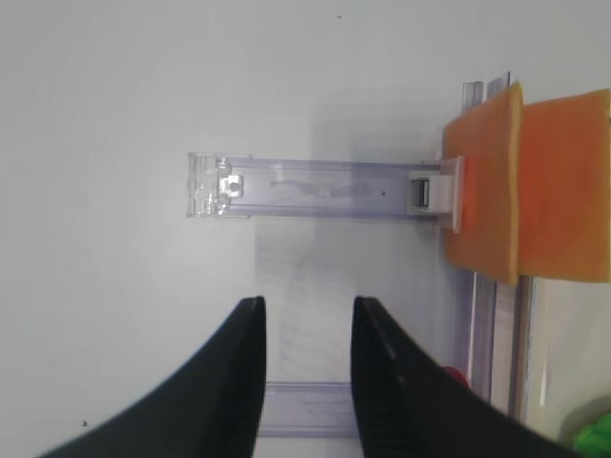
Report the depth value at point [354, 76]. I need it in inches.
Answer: It's about 11.2 inches away.
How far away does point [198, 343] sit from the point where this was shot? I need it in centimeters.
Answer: Roughly 28.9 centimeters.
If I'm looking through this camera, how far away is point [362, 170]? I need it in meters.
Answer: I'd say 0.287 meters.
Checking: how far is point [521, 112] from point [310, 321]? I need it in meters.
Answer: 0.170 meters or so.
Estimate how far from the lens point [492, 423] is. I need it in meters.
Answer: 0.066 meters.
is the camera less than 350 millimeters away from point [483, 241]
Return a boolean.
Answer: true
